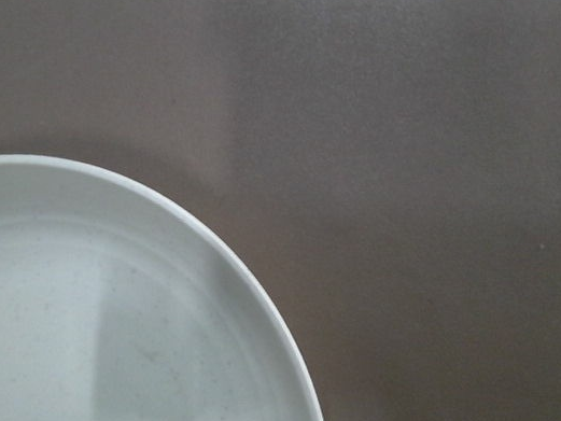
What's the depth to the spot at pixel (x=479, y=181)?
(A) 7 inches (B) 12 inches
A
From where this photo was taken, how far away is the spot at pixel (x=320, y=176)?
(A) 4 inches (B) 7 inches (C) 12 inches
B
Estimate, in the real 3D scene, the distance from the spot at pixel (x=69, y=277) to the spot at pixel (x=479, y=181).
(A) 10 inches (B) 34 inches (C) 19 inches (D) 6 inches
D
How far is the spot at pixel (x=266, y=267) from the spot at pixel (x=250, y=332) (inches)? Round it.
1 inch
